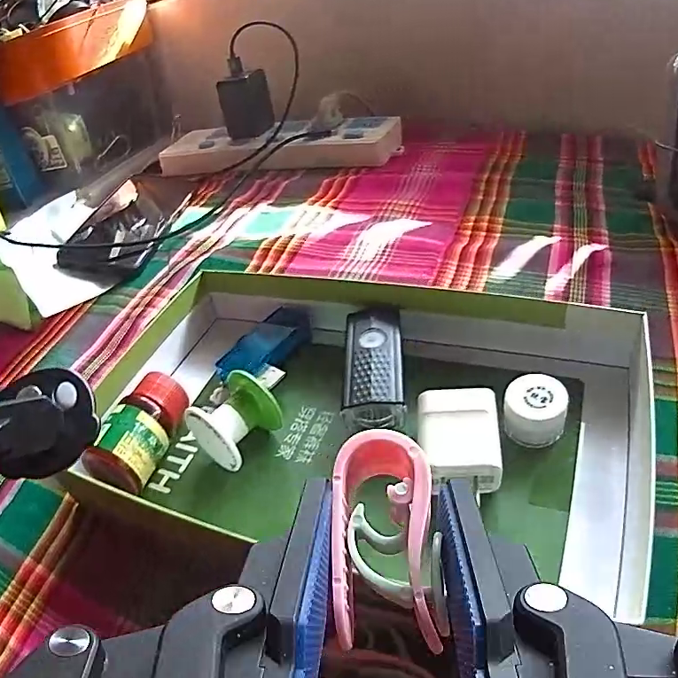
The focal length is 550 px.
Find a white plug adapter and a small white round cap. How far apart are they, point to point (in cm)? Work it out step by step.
White plug adapter: pixel (461, 438), depth ≈ 21.0 cm
Small white round cap: pixel (536, 411), depth ≈ 21.6 cm
Gap across the image ≈ 3.3 cm
Depth gap = 21.6 - 21.0 = 0.6 cm
Straight-line distance = sqrt(gap across the image^2 + depth gap^2) = sqrt(3.3^2 + 0.6^2) = 3.4 cm
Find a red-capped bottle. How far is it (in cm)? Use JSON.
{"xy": [137, 433], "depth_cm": 22.0}
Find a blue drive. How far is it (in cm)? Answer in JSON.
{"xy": [266, 340], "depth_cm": 27.5}
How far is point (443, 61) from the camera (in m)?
0.506
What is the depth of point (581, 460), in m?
0.217
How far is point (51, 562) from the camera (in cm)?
20.6
